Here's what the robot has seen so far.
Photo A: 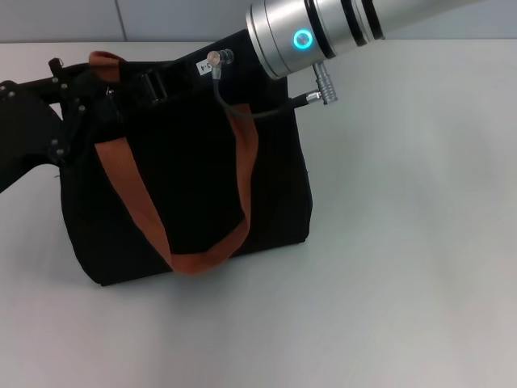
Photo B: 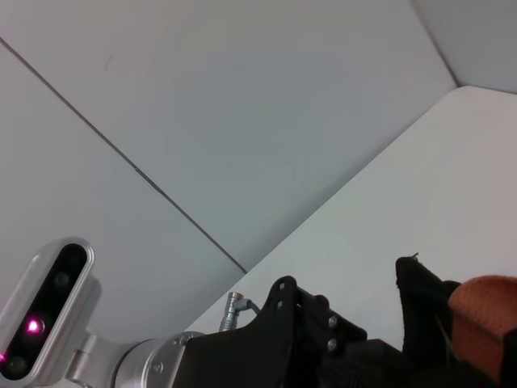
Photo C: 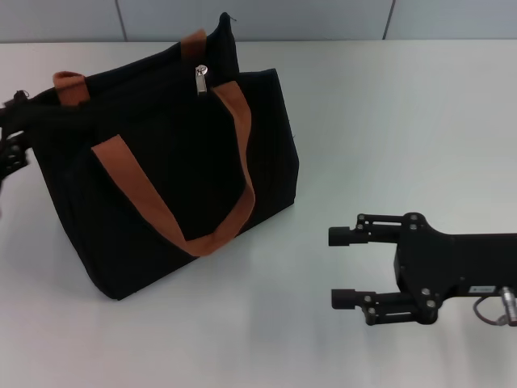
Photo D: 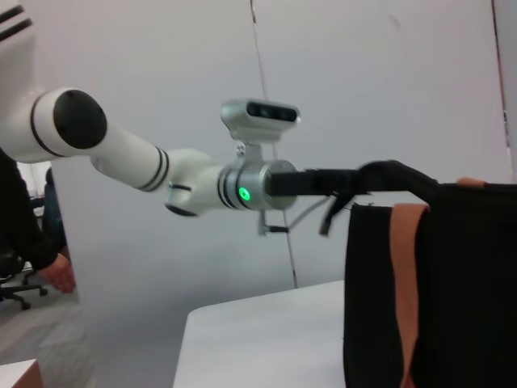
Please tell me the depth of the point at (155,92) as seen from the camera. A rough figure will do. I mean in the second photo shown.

It's about 57 cm away.

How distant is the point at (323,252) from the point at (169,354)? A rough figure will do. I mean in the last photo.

Around 32 cm.

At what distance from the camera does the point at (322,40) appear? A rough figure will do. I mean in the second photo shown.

About 61 cm from the camera.

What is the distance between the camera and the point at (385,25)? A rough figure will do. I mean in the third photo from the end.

I'd estimate 63 cm.

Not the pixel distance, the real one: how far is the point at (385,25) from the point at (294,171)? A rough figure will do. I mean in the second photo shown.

Roughly 22 cm.

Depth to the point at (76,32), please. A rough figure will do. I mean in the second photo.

Its depth is about 52 cm.

